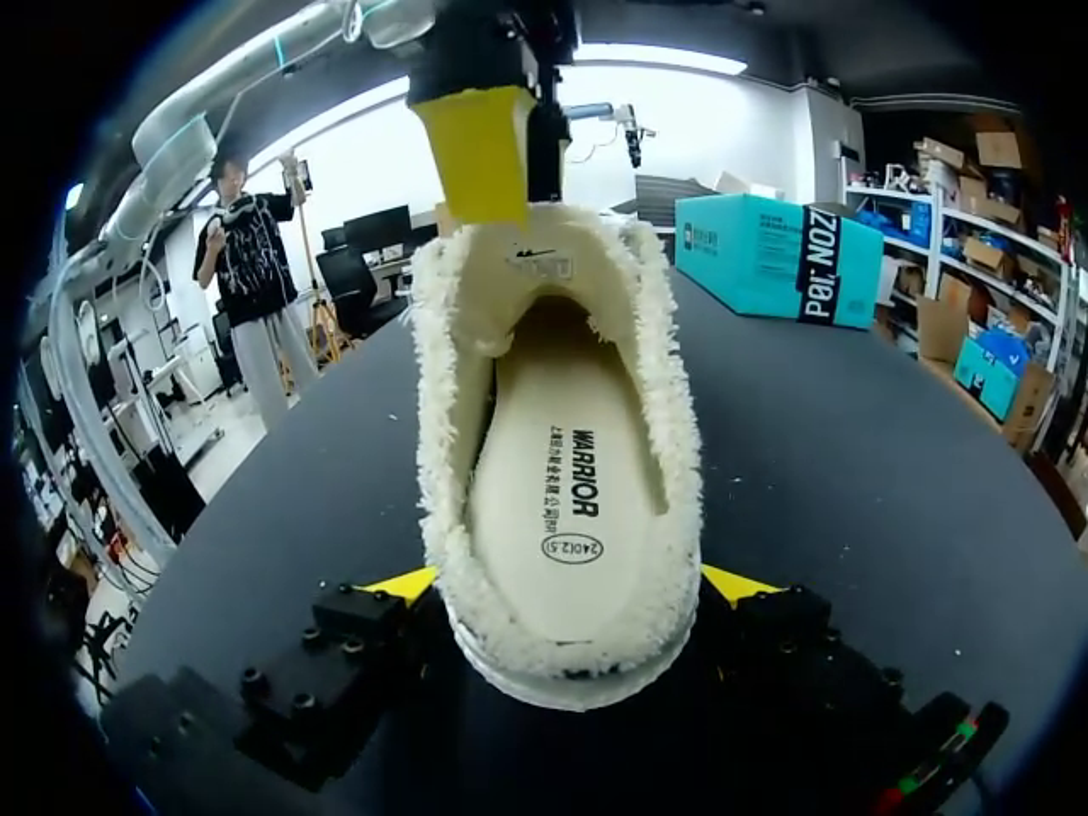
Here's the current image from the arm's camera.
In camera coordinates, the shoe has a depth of 6 centimeters.
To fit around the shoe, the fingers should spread 7 centimeters.
